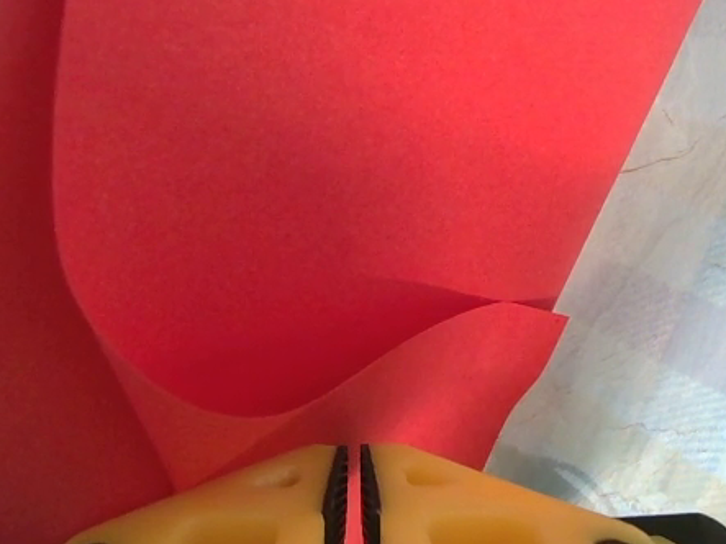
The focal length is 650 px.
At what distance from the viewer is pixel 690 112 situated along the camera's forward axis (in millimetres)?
131

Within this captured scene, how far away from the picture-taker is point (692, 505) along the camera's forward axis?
301 millimetres

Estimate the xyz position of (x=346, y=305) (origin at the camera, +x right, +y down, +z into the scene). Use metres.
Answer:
(-0.002, 0.004, 0.084)

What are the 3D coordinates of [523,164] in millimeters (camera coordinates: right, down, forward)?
(24, -16, 97)

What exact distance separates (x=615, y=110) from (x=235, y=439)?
0.082 metres

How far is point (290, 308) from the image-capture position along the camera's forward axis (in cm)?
7.7

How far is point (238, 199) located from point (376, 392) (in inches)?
1.61

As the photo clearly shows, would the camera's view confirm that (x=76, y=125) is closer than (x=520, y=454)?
Yes

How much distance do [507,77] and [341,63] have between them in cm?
2.9

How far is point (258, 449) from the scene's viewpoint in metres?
0.083

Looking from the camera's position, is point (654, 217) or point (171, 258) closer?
point (171, 258)

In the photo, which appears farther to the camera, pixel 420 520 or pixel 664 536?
pixel 664 536

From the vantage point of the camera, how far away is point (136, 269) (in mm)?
61

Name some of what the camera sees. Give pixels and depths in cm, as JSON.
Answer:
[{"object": "paper", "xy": [354, 131], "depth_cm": 7.2}]

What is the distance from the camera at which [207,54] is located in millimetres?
57

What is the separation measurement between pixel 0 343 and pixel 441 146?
0.055 metres

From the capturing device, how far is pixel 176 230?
0.062 m

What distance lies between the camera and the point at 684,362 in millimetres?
199
